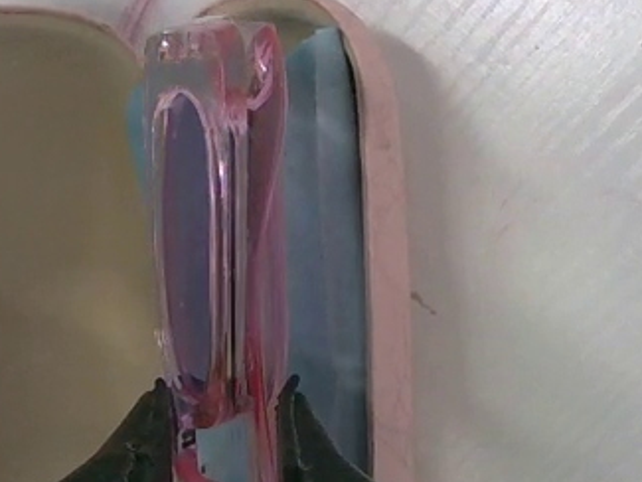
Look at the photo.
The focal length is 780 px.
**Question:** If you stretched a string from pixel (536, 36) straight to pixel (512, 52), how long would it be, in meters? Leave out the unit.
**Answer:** 0.005

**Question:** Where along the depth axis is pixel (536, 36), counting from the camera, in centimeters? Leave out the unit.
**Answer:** 15.5

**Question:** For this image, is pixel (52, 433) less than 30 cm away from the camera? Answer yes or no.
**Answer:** yes

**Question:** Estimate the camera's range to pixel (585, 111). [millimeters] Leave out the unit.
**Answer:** 154

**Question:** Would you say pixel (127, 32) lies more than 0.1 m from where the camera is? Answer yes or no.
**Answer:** yes

